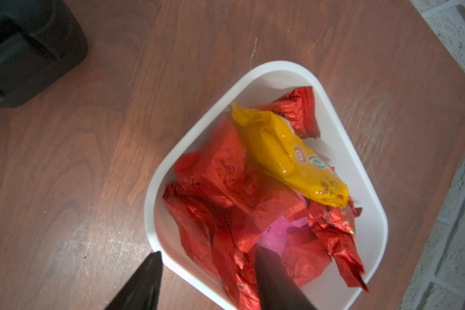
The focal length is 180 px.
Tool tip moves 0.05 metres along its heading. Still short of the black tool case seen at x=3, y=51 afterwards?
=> Nope
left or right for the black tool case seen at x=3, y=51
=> Left
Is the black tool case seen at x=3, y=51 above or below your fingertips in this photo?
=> Above
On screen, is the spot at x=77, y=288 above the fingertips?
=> Nope
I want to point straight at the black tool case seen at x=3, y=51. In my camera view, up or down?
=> Up
